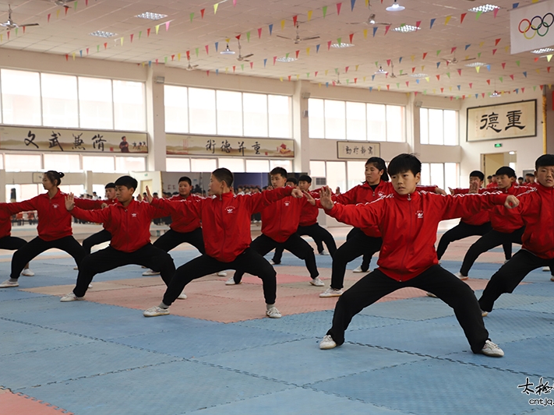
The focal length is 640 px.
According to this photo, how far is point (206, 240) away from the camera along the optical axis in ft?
20.7

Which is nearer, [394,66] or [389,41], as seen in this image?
[389,41]

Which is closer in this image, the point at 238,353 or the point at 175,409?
the point at 175,409

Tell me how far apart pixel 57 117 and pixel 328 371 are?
17371mm

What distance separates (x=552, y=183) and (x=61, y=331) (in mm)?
4519

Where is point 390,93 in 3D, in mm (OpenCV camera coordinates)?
(4914, -4947, 27714)

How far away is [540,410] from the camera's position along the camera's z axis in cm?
335

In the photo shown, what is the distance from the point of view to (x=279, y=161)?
25.0 metres

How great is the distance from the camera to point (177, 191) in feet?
64.4

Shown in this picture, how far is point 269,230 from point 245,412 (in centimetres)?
487

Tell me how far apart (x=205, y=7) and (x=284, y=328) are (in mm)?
10847

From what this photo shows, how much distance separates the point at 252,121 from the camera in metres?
24.2

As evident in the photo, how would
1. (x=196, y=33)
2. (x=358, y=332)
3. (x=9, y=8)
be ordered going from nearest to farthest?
(x=358, y=332), (x=9, y=8), (x=196, y=33)

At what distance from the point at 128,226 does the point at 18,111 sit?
13.4 metres

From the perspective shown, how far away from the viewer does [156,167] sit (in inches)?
837

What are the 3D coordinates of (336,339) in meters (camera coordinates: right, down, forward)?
(0.45, 1.00, 4.84)

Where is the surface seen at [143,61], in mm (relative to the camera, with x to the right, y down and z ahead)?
(-4230, -4653, 20548)

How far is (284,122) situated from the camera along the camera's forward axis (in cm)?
2516

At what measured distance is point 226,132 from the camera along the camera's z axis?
23435 mm

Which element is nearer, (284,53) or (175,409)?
(175,409)

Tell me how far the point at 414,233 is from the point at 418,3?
11421 millimetres

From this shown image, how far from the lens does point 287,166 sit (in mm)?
25263

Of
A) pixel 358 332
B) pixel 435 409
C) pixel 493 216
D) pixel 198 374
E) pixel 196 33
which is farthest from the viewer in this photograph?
pixel 196 33
